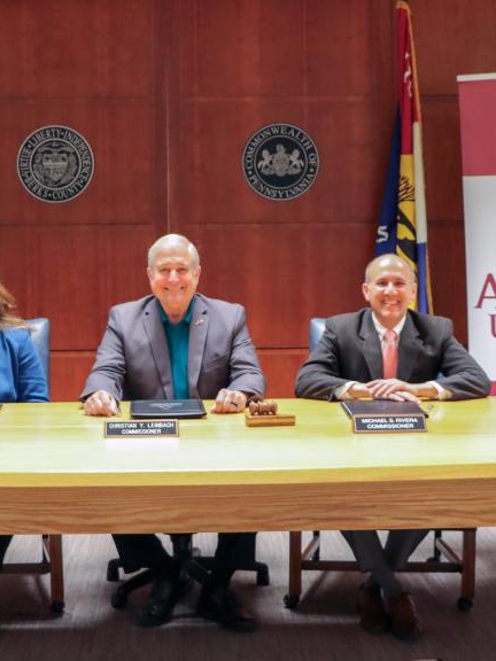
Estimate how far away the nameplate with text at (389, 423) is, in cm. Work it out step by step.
Opposite edges: (352, 424), (426, 422)
True size ~ 17.9 cm
Size in pixels = sqrt((426 - 352)**2 + (424 - 422)**2) = 74 px
Focal length ~ 820 px
Distance = focal length * true size / size in pixels = 820 * 17.9 / 74 = 198.4 cm
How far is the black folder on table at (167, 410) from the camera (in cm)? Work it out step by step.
Opposite edges: (129, 410), (205, 408)
True size ~ 21.2 cm
Size in pixels = sqrt((205 - 129)**2 + (410 - 408)**2) = 76 px
Distance = focal length * true size / size in pixels = 820 * 21.2 / 76 = 228.7 cm
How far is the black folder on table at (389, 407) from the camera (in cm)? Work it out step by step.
Opposite edges: (342, 408), (424, 408)
True size ~ 21.9 cm
Size in pixels = 424 - 342 = 82 px
Distance = focal length * true size / size in pixels = 820 * 21.9 / 82 = 219.0 cm
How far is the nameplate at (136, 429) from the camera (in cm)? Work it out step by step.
Opposite edges: (104, 429), (178, 428)
True size ~ 18.0 cm
Size in pixels = sqrt((178 - 104)**2 + (429 - 428)**2) = 74 px
Distance = focal length * true size / size in pixels = 820 * 18.0 / 74 = 199.5 cm
